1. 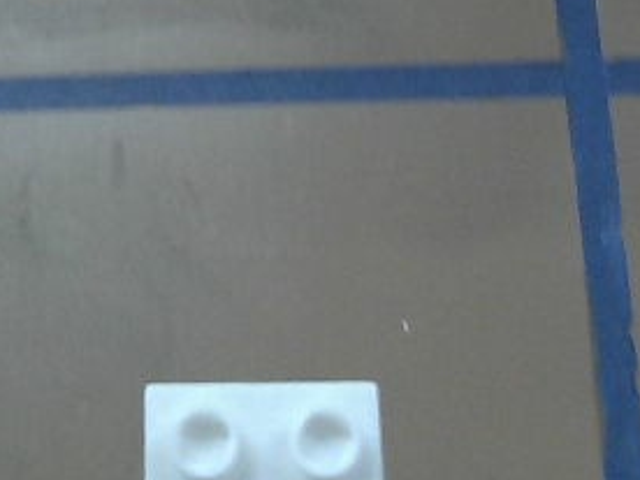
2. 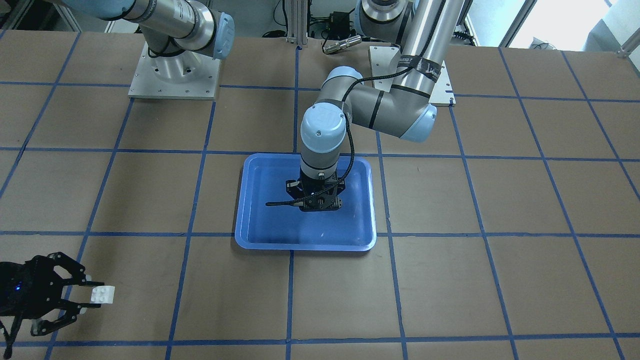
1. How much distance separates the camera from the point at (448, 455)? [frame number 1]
It's roughly 25.4 cm from the lens.
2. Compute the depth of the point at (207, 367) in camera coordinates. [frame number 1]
Approximately 26.1 cm.
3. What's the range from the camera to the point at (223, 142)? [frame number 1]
Maybe 27.7 cm.
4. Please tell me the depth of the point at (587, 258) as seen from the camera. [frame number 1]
Somewhere near 26.6 cm.
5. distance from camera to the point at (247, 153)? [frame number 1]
27.6 cm, roughly.
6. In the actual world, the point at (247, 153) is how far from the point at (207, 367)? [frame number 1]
That's roughly 5.6 cm.
